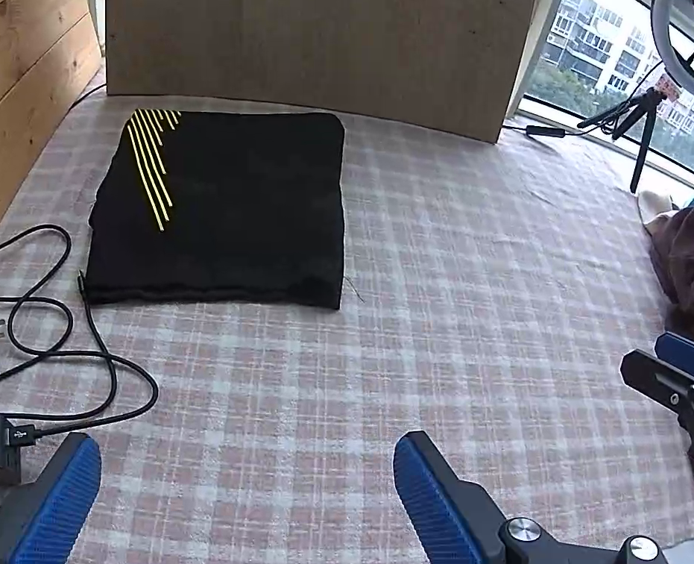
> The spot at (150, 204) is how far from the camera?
Roughly 0.374 m from the viewpoint.
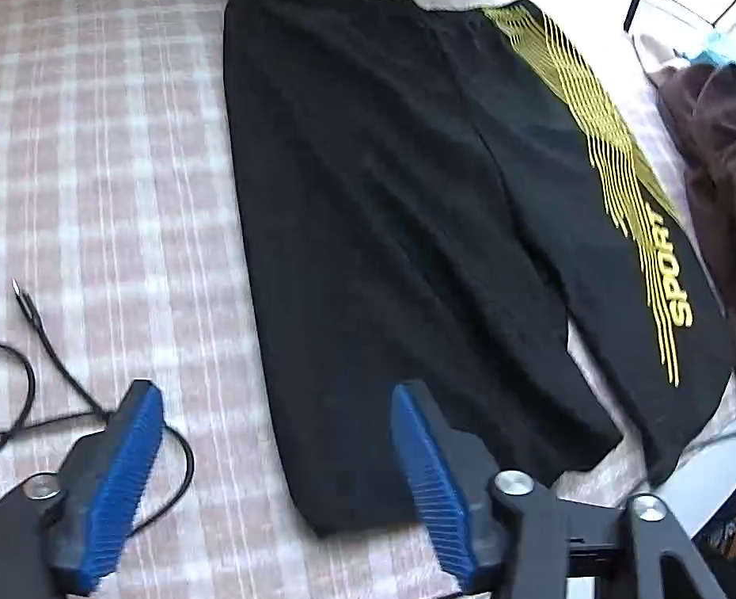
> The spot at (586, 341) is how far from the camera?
Roughly 0.330 m from the viewpoint.
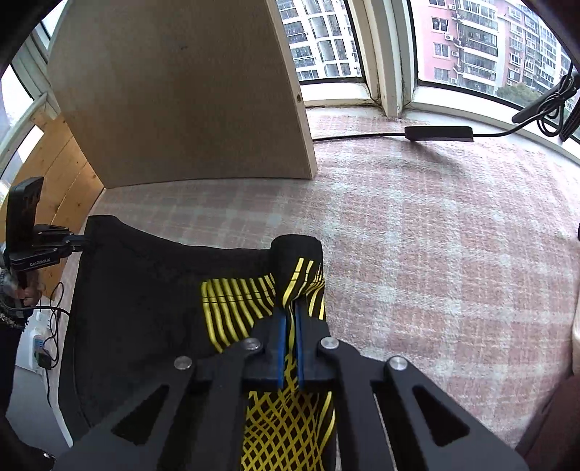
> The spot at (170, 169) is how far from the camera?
Roughly 0.211 m from the viewpoint.
